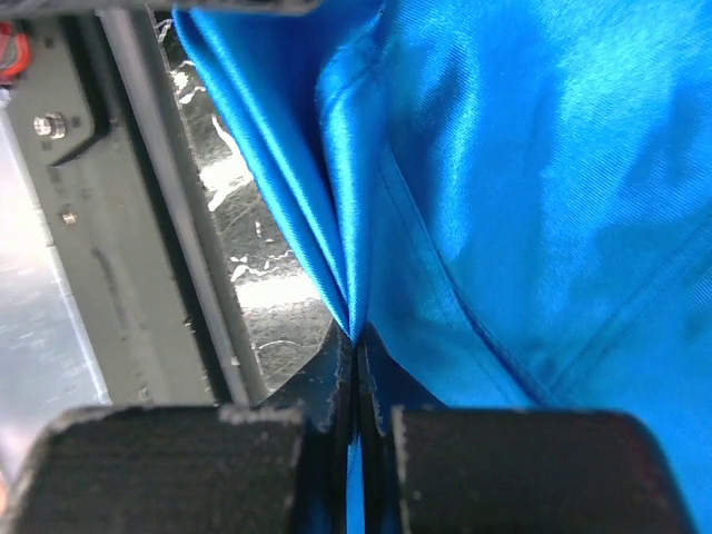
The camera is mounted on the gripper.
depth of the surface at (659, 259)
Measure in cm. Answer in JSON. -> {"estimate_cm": 11.4}
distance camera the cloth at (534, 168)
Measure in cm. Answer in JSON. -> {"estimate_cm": 12.4}
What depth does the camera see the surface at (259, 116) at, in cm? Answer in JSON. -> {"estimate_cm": 11.3}
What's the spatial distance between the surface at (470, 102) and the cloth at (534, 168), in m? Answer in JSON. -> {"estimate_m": 0.026}
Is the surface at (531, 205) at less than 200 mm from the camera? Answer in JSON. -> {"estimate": true}
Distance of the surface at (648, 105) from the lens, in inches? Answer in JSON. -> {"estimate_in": 4.2}
